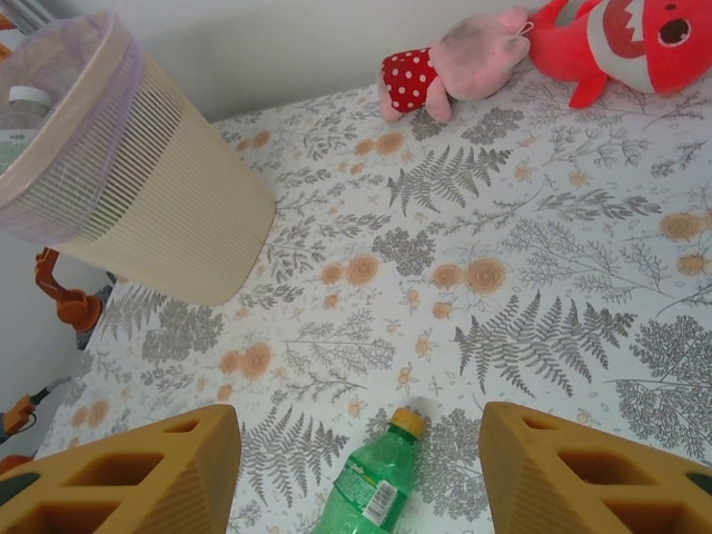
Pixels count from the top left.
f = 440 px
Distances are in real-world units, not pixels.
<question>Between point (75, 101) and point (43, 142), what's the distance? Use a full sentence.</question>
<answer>The vector from point (75, 101) to point (43, 142) has a length of 4.6 cm.</answer>
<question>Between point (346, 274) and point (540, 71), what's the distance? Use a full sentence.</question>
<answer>The vector from point (346, 274) to point (540, 71) has a length of 33.9 cm.</answer>
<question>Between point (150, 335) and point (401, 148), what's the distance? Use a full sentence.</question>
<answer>The vector from point (150, 335) to point (401, 148) has a length of 45.8 cm.</answer>
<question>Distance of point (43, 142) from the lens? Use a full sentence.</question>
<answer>Measured from the camera, point (43, 142) is 37.2 cm away.</answer>
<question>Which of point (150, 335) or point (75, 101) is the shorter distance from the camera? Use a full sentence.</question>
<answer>Of point (150, 335) and point (75, 101), the lower depth value goes to point (75, 101).</answer>
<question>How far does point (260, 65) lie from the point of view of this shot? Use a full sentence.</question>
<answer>The distance between the camera and point (260, 65) comes out to 76.8 cm.</answer>
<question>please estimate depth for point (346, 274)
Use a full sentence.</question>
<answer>The distance between the lens and point (346, 274) is 53.8 cm.</answer>
